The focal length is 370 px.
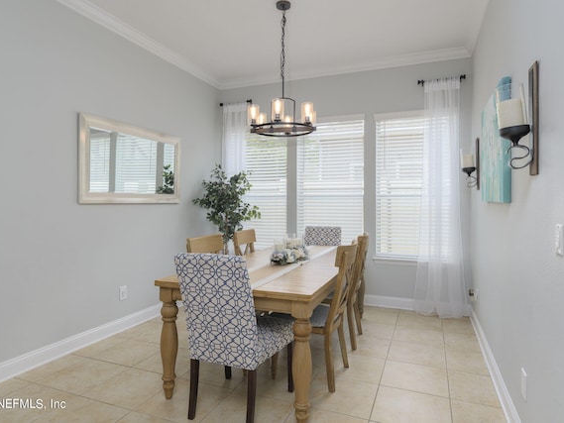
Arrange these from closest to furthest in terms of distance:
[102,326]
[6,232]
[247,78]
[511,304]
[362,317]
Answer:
1. [511,304]
2. [6,232]
3. [102,326]
4. [362,317]
5. [247,78]

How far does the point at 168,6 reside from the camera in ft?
10.4

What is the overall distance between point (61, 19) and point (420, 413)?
3.88m

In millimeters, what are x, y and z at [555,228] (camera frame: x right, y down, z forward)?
(1043, 64, 1421)

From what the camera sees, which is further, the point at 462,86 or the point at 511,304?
the point at 462,86

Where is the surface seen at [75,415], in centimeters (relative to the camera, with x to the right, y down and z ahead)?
(-122, 121, 213)

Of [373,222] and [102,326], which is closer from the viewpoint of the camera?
[102,326]

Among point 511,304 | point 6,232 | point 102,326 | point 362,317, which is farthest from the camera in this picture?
point 362,317

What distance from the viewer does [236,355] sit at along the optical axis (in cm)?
197

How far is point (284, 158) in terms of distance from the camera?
491cm

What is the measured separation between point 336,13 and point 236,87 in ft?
7.02

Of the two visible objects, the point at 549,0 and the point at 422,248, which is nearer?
the point at 549,0

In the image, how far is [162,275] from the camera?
4184 millimetres

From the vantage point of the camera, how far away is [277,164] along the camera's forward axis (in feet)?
16.2

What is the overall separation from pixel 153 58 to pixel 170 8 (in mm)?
872

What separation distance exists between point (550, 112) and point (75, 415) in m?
2.86

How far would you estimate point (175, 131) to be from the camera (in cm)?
432

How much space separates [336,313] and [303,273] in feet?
1.16

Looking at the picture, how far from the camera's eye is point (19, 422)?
206 centimetres

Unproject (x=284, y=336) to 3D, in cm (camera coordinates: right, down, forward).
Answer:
(2, 77, 226)

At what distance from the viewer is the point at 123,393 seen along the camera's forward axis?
2379 millimetres

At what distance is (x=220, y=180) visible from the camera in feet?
16.0

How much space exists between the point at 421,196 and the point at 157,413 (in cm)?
338
